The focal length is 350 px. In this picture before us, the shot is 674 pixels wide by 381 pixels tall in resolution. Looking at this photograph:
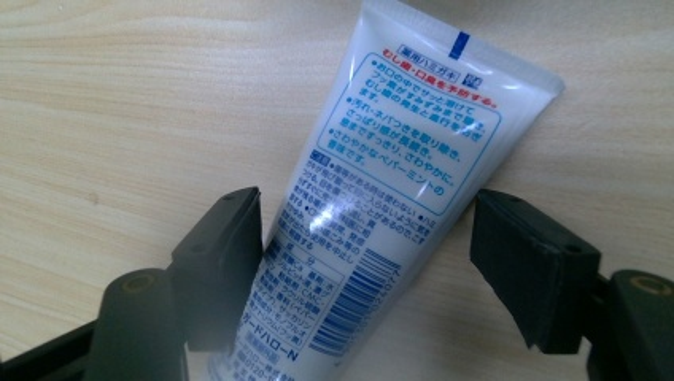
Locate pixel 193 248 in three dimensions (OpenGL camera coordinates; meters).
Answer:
(-0.028, -0.011, -0.068)

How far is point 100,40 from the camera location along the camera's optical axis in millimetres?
148

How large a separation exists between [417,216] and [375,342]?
58mm

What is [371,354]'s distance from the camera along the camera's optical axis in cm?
12.7

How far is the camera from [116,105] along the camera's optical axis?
0.149 metres

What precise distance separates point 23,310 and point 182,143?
0.139m

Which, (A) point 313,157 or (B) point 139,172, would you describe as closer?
(A) point 313,157

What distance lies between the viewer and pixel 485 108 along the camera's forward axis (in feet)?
0.315

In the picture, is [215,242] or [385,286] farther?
[385,286]

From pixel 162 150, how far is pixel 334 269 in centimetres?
9.6

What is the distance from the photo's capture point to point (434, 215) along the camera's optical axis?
0.310 ft

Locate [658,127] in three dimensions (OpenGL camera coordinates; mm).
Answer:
(88, 17, -93)

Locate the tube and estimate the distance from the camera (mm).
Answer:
(382, 230), 94 mm

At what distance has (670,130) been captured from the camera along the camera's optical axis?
9.3 centimetres

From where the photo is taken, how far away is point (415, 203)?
0.094 metres

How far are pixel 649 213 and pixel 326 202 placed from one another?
0.298ft

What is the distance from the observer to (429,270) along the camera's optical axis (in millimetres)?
116

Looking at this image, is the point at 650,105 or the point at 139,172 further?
the point at 139,172
